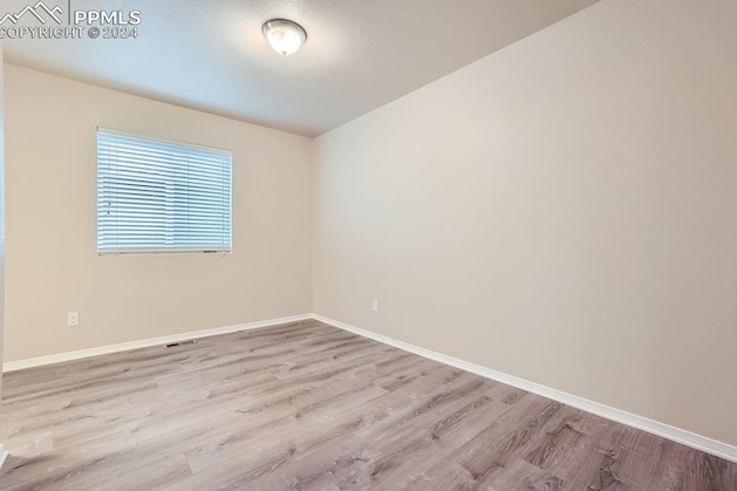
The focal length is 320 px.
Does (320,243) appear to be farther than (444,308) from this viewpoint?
Yes

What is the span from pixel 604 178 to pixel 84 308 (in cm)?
440

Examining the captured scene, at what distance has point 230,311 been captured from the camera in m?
3.92

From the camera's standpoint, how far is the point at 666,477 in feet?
4.95

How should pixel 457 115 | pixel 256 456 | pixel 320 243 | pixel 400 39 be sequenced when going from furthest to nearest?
1. pixel 320 243
2. pixel 457 115
3. pixel 400 39
4. pixel 256 456

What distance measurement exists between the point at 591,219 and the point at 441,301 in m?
1.37

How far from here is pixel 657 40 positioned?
184 centimetres

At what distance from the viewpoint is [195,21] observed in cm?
218

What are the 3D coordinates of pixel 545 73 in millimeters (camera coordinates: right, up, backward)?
(1260, 1226, -2302)

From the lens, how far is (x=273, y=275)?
4293 millimetres

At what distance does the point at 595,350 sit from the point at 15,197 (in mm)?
4613

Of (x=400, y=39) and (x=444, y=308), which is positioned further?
(x=444, y=308)

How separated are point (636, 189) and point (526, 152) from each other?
732mm

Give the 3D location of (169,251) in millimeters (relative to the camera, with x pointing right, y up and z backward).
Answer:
(-2175, -65, -3525)

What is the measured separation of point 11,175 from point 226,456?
301cm

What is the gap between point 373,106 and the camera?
3.55m

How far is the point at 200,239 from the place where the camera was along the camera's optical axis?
3748mm

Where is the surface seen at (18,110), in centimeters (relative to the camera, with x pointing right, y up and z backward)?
(-295, 114, -273)

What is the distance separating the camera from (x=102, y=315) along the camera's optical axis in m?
3.12

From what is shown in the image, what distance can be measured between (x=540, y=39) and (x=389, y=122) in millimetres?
1554

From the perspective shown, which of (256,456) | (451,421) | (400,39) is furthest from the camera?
(400,39)

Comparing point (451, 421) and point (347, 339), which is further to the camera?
point (347, 339)

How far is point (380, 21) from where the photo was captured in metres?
2.20
